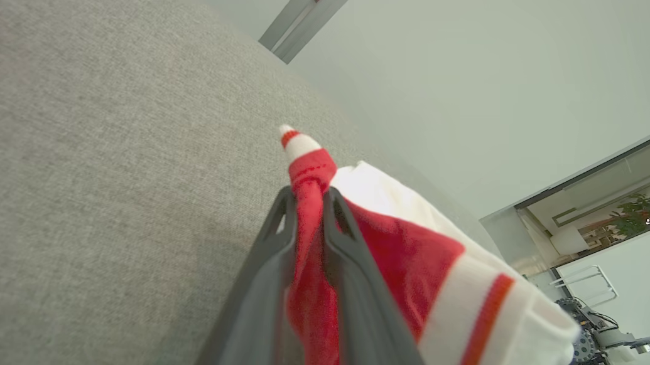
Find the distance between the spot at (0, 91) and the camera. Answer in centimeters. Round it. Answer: About 11cm.
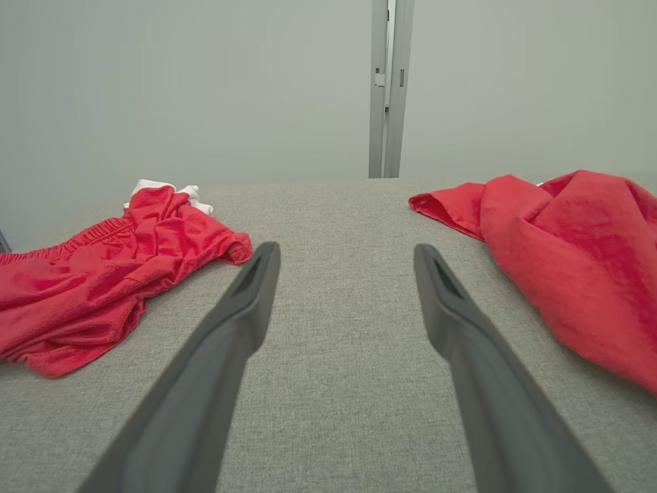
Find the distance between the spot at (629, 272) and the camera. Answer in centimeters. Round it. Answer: About 23cm.
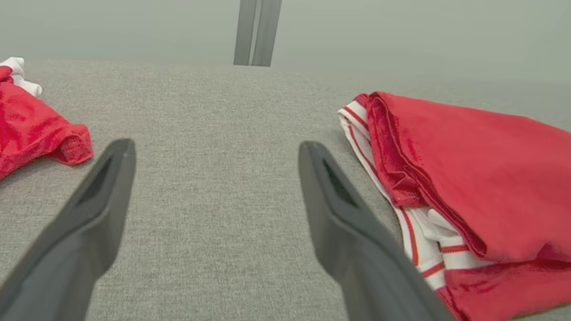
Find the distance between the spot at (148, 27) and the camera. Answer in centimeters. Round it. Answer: About 75cm.
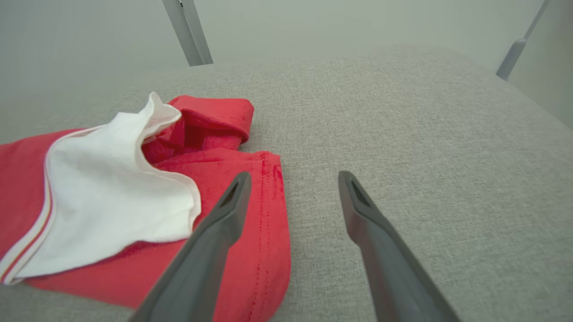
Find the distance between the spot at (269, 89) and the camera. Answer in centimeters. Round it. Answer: About 28cm.
